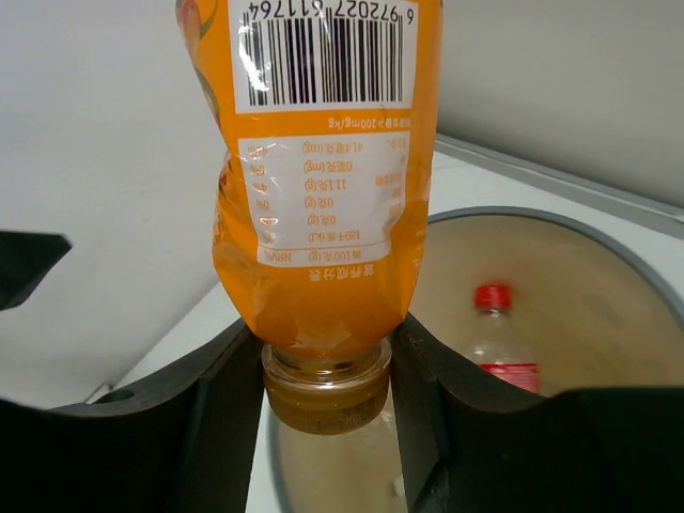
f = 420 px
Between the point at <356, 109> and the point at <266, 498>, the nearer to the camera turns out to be the point at <356, 109>.
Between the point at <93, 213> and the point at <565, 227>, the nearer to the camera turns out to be the point at <565, 227>.
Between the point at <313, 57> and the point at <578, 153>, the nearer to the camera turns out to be the point at <313, 57>.
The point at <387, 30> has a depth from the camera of 7.9 cm.
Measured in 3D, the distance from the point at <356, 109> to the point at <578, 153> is 58.0 cm.
